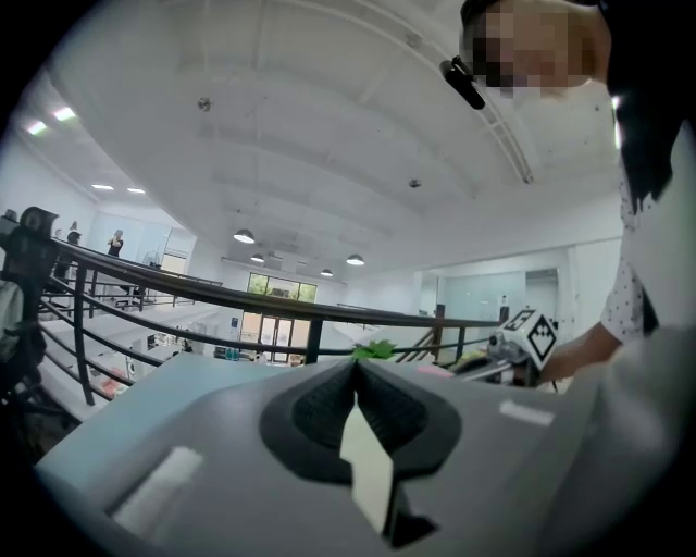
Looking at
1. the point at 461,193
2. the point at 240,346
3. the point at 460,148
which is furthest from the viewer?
the point at 461,193

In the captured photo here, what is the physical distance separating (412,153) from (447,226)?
1.94 m

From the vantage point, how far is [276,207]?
4.61m

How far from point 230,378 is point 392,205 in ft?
15.12

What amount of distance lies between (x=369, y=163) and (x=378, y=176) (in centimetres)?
41.2

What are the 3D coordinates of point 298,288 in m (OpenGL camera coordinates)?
(-2.209, -0.471, -6.566)

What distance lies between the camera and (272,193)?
12.969ft

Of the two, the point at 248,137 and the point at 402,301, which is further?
the point at 402,301

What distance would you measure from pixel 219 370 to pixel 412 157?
3.61m

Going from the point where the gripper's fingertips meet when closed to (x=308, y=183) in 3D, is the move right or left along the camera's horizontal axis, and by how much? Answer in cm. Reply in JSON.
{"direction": "left", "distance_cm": 109.6}

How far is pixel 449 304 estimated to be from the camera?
510.1 cm

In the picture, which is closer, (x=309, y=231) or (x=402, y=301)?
(x=402, y=301)

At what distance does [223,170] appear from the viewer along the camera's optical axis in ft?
10.02

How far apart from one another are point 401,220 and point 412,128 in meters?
2.92

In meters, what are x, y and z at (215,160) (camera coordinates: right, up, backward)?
(-3.210, 2.765, -2.700)

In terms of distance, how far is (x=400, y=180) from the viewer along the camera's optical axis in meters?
3.20

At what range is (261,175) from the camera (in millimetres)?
3399

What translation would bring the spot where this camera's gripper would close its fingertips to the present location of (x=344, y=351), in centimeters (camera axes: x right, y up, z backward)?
(-5.1, -35.4, -73.8)

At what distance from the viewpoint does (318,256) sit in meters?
7.03

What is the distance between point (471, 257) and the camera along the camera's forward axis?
2994 mm

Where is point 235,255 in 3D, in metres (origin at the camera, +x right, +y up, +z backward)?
(-4.850, 0.932, -5.957)

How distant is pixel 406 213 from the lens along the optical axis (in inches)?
173.15

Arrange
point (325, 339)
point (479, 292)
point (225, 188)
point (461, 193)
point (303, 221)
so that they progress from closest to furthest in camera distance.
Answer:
point (461, 193)
point (225, 188)
point (479, 292)
point (303, 221)
point (325, 339)

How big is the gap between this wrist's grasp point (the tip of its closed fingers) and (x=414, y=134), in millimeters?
3188

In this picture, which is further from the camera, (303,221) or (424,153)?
(303,221)

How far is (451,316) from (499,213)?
359.8cm

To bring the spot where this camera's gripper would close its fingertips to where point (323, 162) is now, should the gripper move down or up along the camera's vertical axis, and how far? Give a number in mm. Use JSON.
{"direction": "up", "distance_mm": 2423}
